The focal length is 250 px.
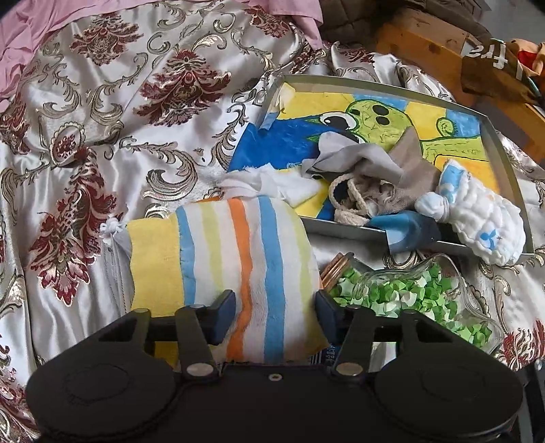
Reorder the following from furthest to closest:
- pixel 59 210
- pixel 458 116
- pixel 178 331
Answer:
pixel 458 116 → pixel 59 210 → pixel 178 331

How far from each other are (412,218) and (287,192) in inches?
4.78

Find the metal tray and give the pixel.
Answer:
(344, 233)

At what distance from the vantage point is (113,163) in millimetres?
275

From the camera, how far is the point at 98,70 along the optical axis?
286mm

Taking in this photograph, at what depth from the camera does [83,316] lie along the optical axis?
0.153m

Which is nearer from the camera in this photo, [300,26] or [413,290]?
[413,290]

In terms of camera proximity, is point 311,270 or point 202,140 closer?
point 311,270

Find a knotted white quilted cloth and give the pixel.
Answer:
(484, 222)

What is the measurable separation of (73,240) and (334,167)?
0.253m

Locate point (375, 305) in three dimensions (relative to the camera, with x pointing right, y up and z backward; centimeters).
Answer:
(7.0, -4.9, -16.4)

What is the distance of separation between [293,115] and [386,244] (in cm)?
22.7

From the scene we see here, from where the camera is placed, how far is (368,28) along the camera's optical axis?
46.5cm

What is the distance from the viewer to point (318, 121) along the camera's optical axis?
1.059 feet

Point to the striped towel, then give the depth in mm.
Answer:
(235, 262), 157 mm

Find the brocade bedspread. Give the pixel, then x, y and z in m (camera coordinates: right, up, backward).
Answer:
[102,136], at (-0.241, 0.137, -0.276)

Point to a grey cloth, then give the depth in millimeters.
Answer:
[361, 160], 209 millimeters

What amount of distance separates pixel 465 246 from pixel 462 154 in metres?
0.182

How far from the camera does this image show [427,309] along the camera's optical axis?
0.163 metres

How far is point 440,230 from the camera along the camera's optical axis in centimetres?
20.3

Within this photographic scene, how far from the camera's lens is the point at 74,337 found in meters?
0.142

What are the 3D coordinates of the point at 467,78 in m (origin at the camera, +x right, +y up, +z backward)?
(0.385, 0.315, -0.326)
